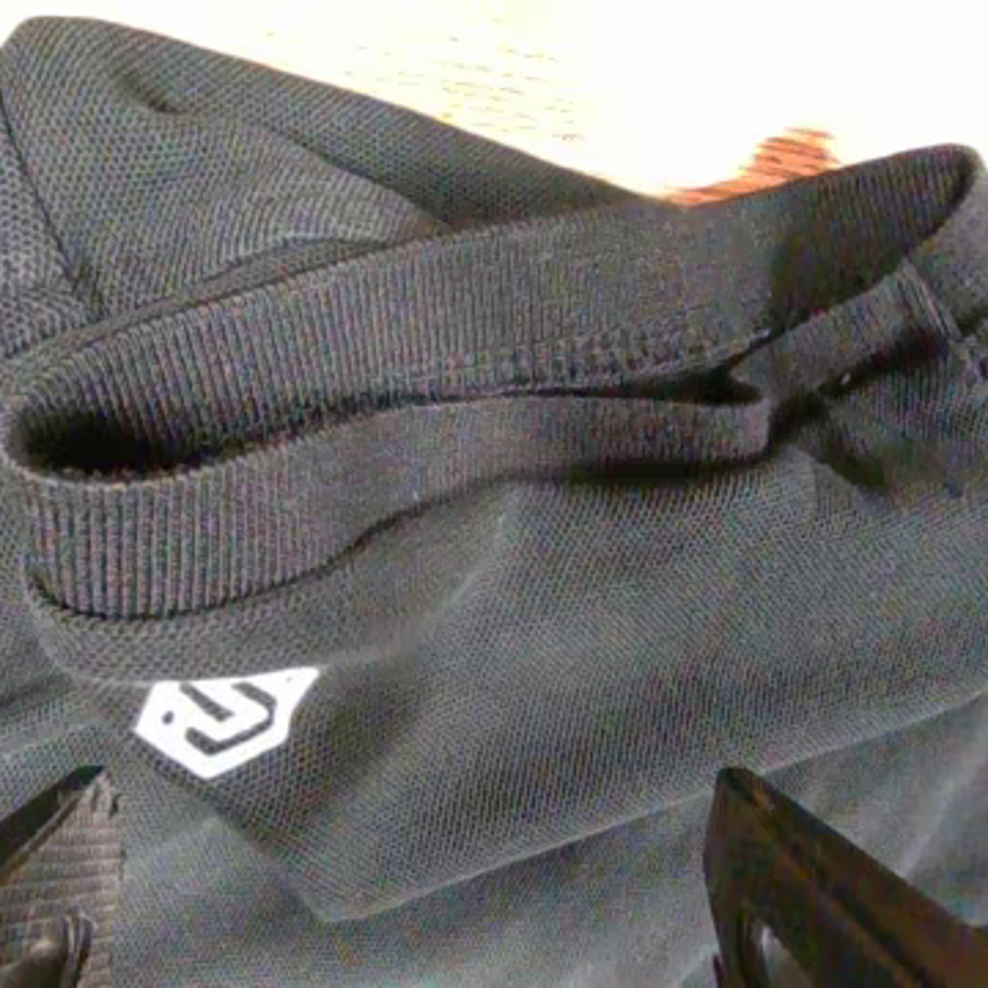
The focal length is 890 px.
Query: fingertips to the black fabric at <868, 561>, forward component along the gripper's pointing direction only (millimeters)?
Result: 60
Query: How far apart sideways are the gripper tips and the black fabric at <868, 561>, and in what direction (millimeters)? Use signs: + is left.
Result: -76
